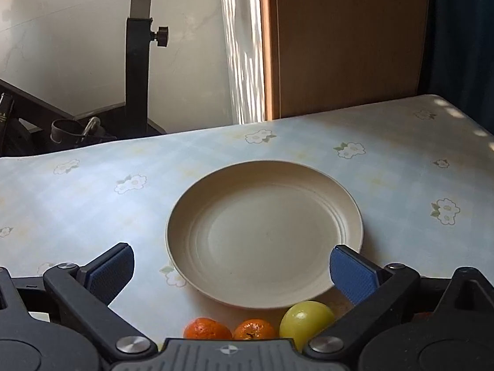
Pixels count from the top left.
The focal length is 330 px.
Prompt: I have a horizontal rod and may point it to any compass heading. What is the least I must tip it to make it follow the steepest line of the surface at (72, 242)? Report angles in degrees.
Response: 0°

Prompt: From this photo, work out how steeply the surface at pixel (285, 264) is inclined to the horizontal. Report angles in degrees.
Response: 1°

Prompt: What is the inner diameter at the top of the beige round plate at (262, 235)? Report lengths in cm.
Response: 18 cm

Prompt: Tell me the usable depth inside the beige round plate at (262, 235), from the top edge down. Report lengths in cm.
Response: 2 cm

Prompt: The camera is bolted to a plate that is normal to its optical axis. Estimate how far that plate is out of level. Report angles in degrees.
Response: 50°

